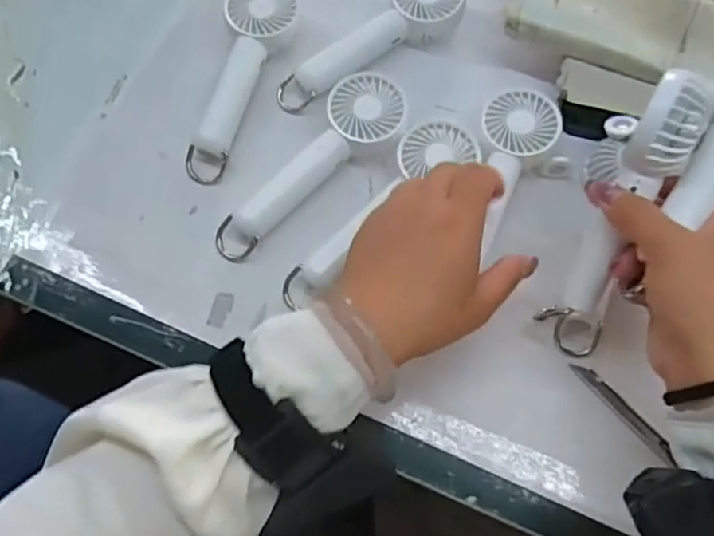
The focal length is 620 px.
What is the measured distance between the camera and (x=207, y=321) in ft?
1.35

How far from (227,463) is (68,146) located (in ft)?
0.95

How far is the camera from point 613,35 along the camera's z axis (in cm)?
42.9

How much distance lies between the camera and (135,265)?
1.388 feet

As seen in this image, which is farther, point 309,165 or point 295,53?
point 295,53

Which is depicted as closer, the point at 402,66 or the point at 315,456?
the point at 315,456

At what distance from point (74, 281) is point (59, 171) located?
0.09m

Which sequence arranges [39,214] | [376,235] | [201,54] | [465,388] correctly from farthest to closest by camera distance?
1. [201,54]
2. [39,214]
3. [465,388]
4. [376,235]

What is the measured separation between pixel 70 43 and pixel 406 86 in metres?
0.26

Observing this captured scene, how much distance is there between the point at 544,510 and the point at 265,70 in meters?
0.36

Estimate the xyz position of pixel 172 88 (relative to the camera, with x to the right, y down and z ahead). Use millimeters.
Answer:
(-139, -136, 480)

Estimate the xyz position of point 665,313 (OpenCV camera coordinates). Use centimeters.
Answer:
(15.3, 2.3, 29.8)

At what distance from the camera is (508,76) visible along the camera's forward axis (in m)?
0.47

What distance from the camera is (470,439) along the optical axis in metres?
0.38

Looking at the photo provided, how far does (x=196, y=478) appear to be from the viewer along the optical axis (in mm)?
282

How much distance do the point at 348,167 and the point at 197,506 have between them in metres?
0.25

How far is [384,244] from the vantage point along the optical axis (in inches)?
13.08

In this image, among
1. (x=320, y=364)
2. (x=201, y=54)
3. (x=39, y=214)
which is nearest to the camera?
(x=320, y=364)

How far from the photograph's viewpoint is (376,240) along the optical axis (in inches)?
13.24

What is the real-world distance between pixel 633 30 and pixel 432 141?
0.17 meters

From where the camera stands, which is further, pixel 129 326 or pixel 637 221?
pixel 129 326

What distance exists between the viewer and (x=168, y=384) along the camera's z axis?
12.25 inches

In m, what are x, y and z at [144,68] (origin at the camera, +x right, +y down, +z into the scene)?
(-0.162, -0.153, 0.487)
